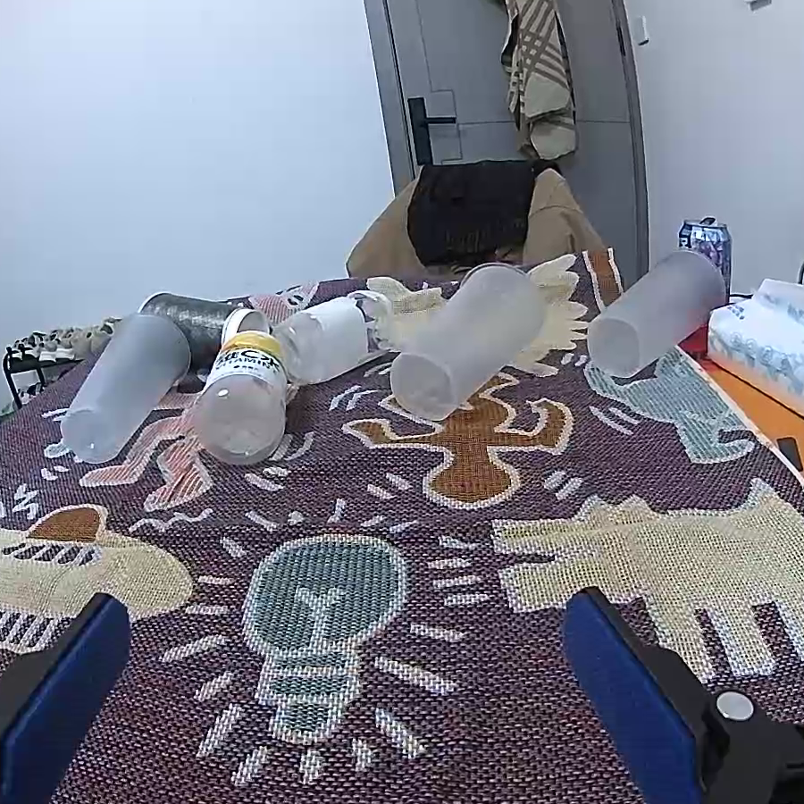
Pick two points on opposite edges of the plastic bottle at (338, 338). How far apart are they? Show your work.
Real size ≈ 6.4 cm
Edge pixels: (325, 302), (350, 369)
Apparent size = √((350 − 325)² + (369 − 302)²) = 72 px
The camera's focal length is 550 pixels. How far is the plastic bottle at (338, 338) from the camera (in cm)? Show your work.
Distance = focal length × real size ÷ apparent size = 550 × 6.4 ÷ 72 = 48.9 cm
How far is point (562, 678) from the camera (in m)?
0.191
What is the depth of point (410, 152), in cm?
165.4
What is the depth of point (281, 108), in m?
1.626
